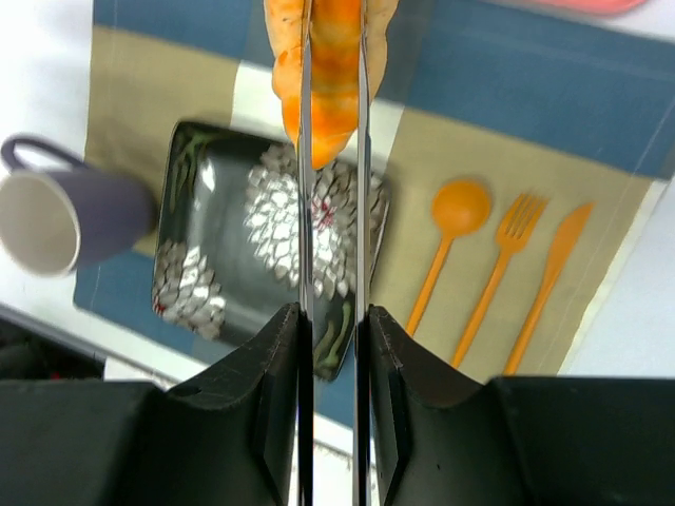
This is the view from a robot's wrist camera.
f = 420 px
### Checking: how far is the surface at (x=162, y=103) from the surface at (x=639, y=28)?
Going straight from the surface at (x=162, y=103) to the surface at (x=639, y=28) covers 0.358m.

### Camera-wise, the surface at (x=216, y=327) or the surface at (x=404, y=152), which is closer?
When the surface at (x=216, y=327) and the surface at (x=404, y=152) are compared by distance to the camera, the closer is the surface at (x=404, y=152).

### What's the camera's distance to the surface at (x=264, y=208)?
From the viewpoint of this photo, the surface at (x=264, y=208) is 0.354m away.

### dist the surface at (x=44, y=329) to the surface at (x=170, y=272)?
The direct distance between the surface at (x=44, y=329) and the surface at (x=170, y=272) works out to 0.224m.

